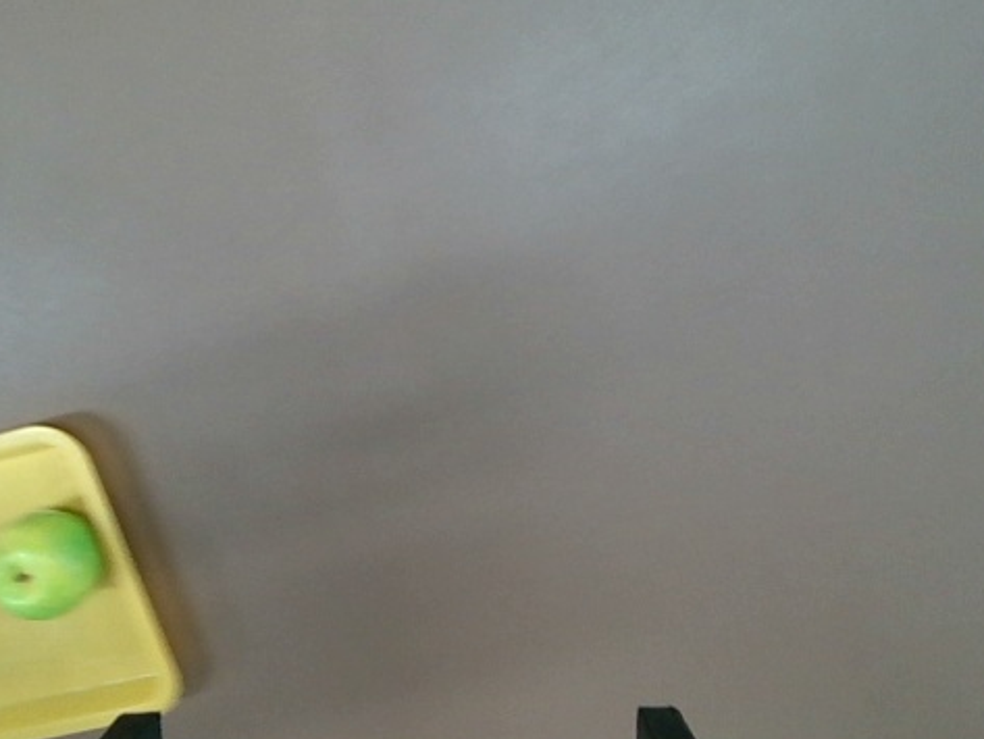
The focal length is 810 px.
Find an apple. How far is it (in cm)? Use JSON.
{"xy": [44, 563], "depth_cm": 59.4}
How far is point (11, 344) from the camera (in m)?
0.618
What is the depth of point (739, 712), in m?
0.672
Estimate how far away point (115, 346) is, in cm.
61.3
